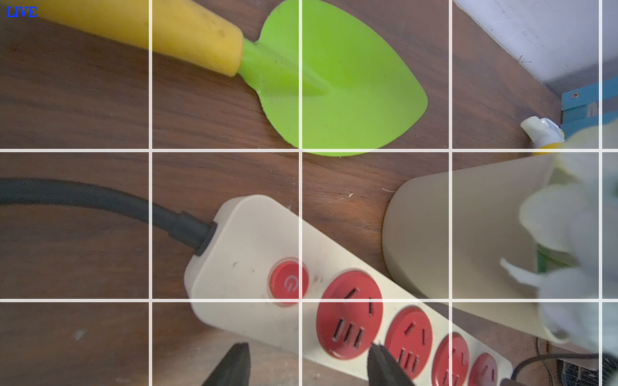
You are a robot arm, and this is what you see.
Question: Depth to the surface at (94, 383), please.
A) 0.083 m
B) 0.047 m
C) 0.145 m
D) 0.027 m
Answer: A) 0.083 m

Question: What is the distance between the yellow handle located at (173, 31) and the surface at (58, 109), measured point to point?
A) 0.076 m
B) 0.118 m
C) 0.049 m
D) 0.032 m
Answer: C) 0.049 m

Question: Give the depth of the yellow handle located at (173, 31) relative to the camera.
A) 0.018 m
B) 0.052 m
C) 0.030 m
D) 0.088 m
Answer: D) 0.088 m

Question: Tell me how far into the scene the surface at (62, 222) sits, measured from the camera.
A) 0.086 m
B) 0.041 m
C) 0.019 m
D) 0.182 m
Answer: A) 0.086 m

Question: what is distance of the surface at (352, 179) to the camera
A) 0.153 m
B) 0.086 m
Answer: A) 0.153 m

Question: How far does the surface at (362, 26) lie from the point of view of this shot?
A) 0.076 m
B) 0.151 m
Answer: B) 0.151 m

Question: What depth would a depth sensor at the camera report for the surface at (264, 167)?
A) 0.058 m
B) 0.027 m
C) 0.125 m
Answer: C) 0.125 m

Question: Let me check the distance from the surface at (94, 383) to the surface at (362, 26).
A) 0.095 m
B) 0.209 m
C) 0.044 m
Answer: B) 0.209 m

